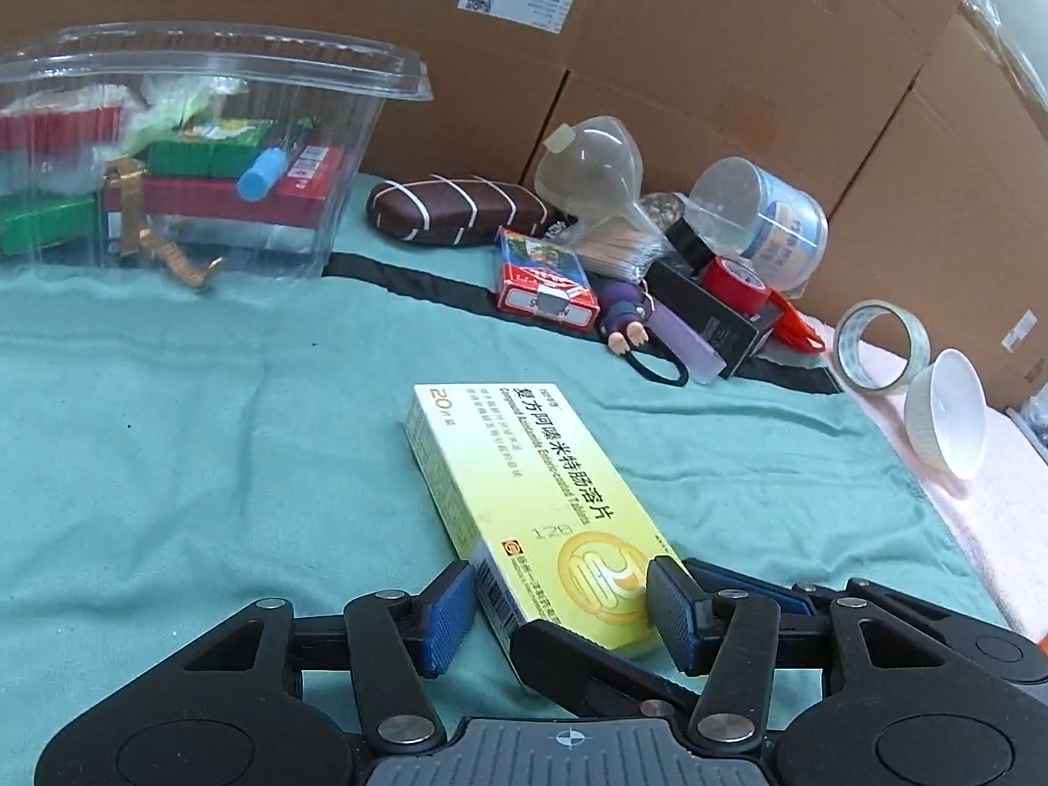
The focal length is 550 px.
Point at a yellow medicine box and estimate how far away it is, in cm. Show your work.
Location: (544, 485)
Edge pixels: (456, 553), (621, 476)
Apparent size = √((621 − 456)² + (553 − 476)²) = 182 px
Actual size ≈ 6.0 cm
Distance from the camera = focal length × actual size ÷ apparent size = 550 × 6.0 ÷ 182 = 18.1 cm
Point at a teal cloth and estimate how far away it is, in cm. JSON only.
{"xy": [179, 420], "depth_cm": 16.5}
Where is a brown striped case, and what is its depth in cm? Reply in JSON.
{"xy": [456, 201], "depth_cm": 32.7}
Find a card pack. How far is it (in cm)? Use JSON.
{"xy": [544, 282], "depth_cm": 32.0}
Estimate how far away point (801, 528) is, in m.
0.272
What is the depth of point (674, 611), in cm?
12.0
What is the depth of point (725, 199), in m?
0.375
